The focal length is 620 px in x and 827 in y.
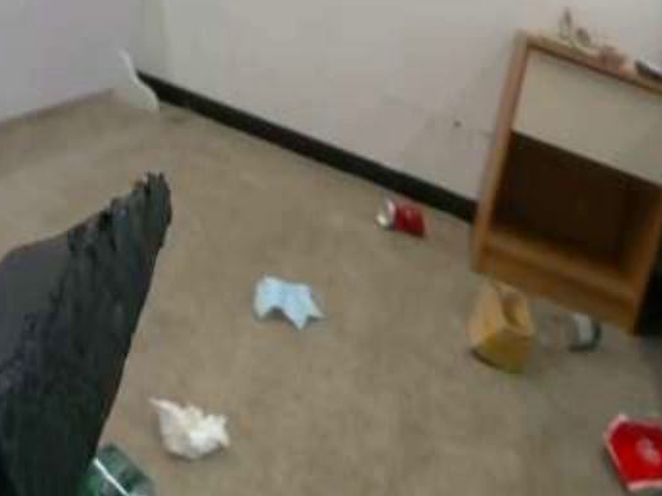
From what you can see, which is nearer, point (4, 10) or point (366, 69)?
point (4, 10)

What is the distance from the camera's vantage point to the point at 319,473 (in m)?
0.813

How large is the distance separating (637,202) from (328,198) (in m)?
0.782

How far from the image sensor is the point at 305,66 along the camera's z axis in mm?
1768

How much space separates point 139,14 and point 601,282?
139.2cm

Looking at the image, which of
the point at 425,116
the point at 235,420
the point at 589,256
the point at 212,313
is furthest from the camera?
the point at 425,116

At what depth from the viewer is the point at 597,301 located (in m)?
1.426

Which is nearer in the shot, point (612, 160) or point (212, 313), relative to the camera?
point (212, 313)

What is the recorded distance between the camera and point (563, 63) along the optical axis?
4.377 feet

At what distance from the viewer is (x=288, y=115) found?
1.806 m

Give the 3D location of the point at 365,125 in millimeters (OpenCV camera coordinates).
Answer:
(103, -267, 1764)

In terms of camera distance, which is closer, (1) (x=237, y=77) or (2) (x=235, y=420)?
(2) (x=235, y=420)

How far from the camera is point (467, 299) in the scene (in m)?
1.338

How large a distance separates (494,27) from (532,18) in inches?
4.04

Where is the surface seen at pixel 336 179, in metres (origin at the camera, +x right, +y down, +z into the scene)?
(0.018, -0.147, 1.722)

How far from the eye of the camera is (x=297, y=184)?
1624mm

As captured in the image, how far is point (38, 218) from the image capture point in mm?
1145

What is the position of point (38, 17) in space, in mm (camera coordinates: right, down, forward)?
(-658, -395, 1423)

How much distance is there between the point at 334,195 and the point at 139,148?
0.491 metres

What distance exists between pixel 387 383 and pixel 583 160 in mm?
731

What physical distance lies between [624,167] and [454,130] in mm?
494

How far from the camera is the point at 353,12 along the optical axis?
170.7 centimetres

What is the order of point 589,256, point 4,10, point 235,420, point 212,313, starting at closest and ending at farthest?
point 235,420
point 212,313
point 4,10
point 589,256
